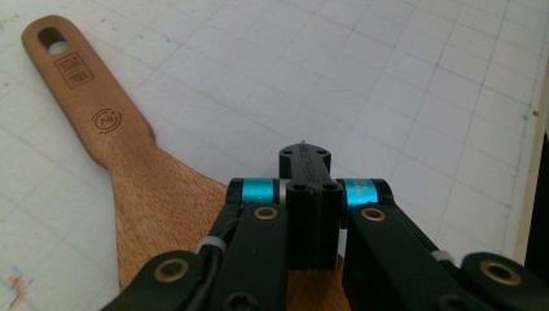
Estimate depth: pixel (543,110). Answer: Around 13.5 cm.
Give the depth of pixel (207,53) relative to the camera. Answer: The depth is 14.2 cm.
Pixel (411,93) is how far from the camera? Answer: Somewhere near 13.6 cm.
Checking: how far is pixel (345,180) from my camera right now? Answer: The camera is 8.1 cm from pixel (345,180).
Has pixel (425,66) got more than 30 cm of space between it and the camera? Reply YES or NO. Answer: NO
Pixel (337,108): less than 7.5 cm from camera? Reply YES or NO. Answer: NO
